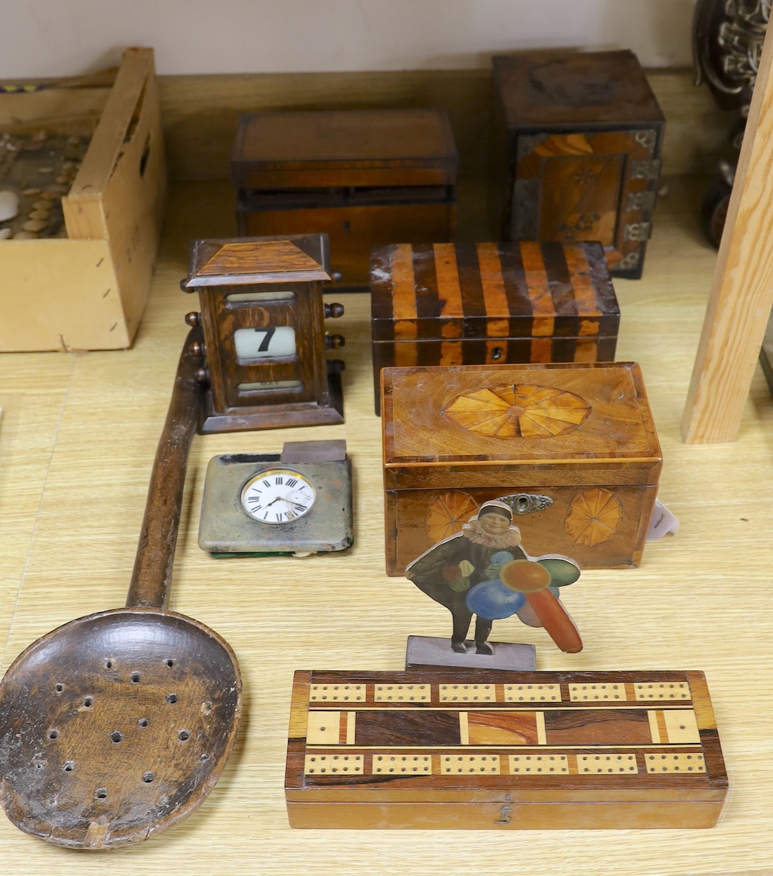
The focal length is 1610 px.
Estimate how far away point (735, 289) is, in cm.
112.2
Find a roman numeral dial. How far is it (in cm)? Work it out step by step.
Position in the image: (277, 496)
Opposite edges: (241, 500), (315, 493)
Size in pixels = √((315 − 241)² + (500 − 493)²) = 74 px
Physical size ≈ 5.3 cm
Depth = focal length × physical size ÷ size in pixels = 1610 × 5.3 ÷ 74 = 115.3 cm
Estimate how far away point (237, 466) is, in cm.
115.7
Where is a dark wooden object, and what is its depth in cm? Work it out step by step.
Position in the image: (502, 750)
Opposite edges: (289, 750), (719, 750)
Size in pixels = 719 − 289 = 430 px
Physical size ≈ 26.0 cm
Depth = focal length × physical size ÷ size in pixels = 1610 × 26.0 ÷ 430 = 97.3 cm
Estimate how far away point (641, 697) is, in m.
0.995
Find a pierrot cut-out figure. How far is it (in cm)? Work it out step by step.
Position in the image: (496, 580)
Opposite edges: (424, 552), (579, 633)
Size in pixels = √((579 − 424)² + (633 − 552)²) = 175 px
Physical size ≈ 10.8 cm
Depth = focal length × physical size ÷ size in pixels = 1610 × 10.8 ÷ 175 = 99.4 cm
